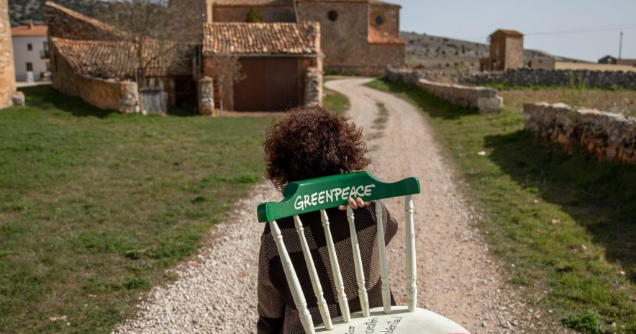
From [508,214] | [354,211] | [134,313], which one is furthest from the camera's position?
[508,214]

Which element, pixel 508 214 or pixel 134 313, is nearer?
pixel 134 313

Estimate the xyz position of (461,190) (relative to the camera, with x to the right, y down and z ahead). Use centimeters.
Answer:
(225, 37, 764)

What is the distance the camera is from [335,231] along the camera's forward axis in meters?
2.05

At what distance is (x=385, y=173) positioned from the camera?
8.90 meters

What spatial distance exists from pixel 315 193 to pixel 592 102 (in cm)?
1094

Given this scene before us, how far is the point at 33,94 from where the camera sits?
71.1 ft

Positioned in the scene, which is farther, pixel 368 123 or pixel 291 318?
pixel 368 123

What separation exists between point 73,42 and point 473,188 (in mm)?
19640

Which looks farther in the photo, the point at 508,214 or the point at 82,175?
the point at 82,175

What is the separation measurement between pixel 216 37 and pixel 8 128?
883 centimetres

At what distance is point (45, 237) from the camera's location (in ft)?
18.4

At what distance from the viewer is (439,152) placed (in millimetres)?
10751

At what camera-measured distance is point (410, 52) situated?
211 ft

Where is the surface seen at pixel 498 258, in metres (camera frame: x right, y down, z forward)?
(1.87, 0.95, 5.02)

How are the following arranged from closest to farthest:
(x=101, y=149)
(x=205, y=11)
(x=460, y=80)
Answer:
1. (x=101, y=149)
2. (x=460, y=80)
3. (x=205, y=11)

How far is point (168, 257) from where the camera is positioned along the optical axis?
5165mm

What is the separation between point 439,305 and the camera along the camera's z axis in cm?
418

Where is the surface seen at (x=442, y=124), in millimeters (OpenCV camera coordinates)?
(3693, -1252, 14500)

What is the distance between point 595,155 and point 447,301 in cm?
496

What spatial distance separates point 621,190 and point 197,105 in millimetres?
15799

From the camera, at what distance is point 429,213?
21.8 feet

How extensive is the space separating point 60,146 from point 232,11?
34902 mm
